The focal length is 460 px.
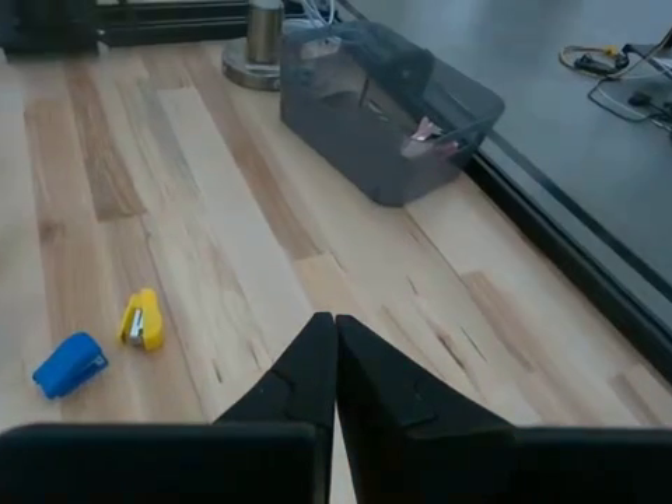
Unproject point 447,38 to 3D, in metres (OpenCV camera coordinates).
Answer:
(0.698, -1.355, 2.970)

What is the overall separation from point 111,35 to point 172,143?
0.212 metres

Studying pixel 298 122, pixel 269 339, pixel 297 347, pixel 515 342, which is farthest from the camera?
pixel 298 122

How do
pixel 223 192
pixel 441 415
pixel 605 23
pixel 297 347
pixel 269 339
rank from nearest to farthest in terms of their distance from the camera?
pixel 441 415 < pixel 297 347 < pixel 269 339 < pixel 223 192 < pixel 605 23

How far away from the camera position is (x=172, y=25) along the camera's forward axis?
1.841 ft

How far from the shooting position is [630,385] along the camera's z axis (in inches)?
13.97

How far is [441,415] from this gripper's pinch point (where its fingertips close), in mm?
49

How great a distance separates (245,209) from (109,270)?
0.406 ft

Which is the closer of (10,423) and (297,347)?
(297,347)

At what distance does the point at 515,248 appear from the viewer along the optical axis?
42.9 centimetres

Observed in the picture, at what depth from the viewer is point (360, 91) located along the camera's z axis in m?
0.556

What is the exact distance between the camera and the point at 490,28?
319.4 cm

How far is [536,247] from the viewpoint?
1.431 ft

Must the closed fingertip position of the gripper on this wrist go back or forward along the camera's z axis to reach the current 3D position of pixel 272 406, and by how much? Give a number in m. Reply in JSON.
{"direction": "back", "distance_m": 0.047}

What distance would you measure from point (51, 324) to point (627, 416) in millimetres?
401

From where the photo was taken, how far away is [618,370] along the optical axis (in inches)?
14.26

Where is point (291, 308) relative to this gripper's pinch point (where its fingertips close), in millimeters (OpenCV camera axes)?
(-33, 23, 226)

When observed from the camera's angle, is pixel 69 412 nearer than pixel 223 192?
Yes

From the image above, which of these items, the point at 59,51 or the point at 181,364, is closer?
the point at 181,364

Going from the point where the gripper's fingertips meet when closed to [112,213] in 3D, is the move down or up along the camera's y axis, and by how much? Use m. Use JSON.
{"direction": "up", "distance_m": 0.051}

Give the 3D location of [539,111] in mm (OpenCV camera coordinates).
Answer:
(1071, -747, 2527)

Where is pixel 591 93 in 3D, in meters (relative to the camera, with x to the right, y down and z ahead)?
(1.470, -0.921, 2.786)

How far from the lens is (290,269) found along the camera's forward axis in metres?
0.359

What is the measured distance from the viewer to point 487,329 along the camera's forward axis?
36.1 cm

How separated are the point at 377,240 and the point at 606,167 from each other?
2.283 metres

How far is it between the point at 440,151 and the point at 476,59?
9.075ft

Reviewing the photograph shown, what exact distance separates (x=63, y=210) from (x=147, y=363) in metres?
0.161
